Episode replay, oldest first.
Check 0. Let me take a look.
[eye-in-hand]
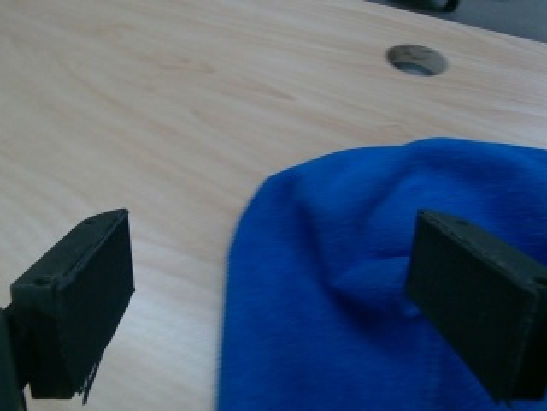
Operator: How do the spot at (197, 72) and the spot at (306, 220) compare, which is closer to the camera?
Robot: the spot at (306, 220)
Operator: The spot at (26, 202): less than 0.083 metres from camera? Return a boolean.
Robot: false
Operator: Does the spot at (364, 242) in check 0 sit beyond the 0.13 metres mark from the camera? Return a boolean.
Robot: true
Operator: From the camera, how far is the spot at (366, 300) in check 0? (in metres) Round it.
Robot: around 0.17 metres
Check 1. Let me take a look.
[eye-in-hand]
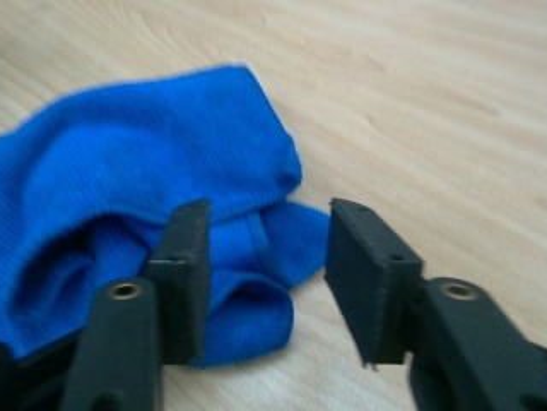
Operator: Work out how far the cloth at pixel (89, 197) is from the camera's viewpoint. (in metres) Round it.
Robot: around 0.14 metres
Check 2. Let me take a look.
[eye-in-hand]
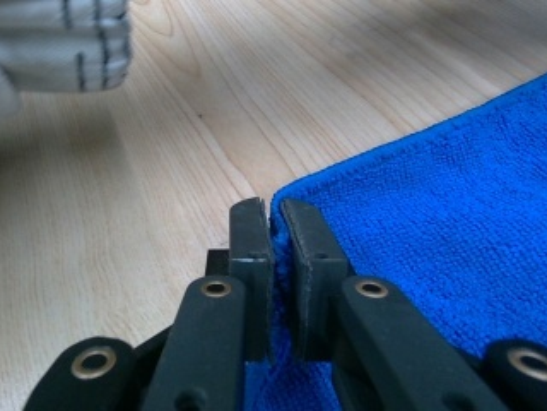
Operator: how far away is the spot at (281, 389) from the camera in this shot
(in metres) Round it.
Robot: around 0.09 metres
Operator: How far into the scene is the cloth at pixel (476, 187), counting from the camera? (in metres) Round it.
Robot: around 0.13 metres
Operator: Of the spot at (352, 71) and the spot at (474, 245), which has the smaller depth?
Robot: the spot at (474, 245)
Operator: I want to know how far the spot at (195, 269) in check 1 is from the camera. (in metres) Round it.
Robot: around 0.07 metres
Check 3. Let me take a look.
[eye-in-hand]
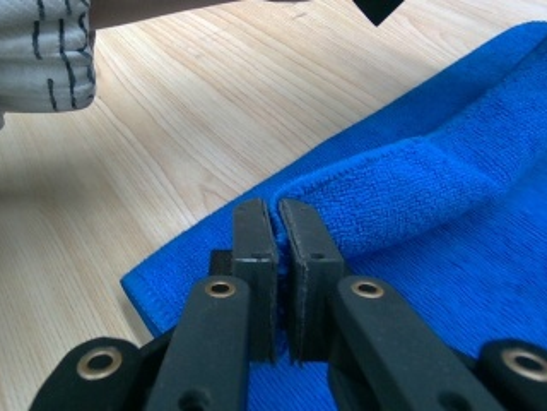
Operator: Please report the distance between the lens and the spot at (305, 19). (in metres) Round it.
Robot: around 0.32 metres
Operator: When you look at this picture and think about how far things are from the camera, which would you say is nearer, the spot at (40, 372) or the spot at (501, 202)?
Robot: the spot at (40, 372)
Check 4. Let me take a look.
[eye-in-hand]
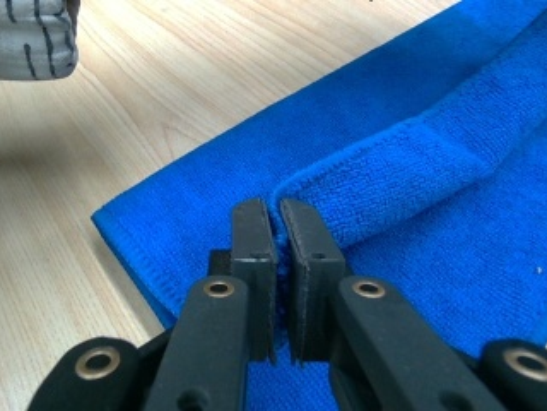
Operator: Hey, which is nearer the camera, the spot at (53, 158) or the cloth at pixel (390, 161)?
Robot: the cloth at pixel (390, 161)
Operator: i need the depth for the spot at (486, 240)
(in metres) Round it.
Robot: around 0.17 metres
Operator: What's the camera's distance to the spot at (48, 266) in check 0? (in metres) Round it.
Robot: around 0.06 metres
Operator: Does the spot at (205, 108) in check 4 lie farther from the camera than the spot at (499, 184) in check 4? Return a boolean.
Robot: true
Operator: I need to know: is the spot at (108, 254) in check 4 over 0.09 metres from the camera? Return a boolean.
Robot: true
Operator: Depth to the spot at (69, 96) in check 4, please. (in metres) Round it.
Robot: around 0.23 metres
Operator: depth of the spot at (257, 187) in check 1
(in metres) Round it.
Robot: around 0.17 metres
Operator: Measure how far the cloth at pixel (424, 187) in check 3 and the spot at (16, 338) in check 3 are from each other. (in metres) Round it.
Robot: around 0.18 metres
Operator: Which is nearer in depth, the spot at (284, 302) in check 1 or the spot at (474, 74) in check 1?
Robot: the spot at (284, 302) in check 1
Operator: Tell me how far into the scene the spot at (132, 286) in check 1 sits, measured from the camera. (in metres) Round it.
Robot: around 0.07 metres
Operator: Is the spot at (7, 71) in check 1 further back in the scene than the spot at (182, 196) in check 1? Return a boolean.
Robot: true
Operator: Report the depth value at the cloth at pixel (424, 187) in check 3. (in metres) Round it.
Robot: around 0.15 metres
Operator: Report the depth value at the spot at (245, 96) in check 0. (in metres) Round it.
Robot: around 0.28 metres
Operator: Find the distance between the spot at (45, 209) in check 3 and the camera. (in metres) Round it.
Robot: around 0.19 metres
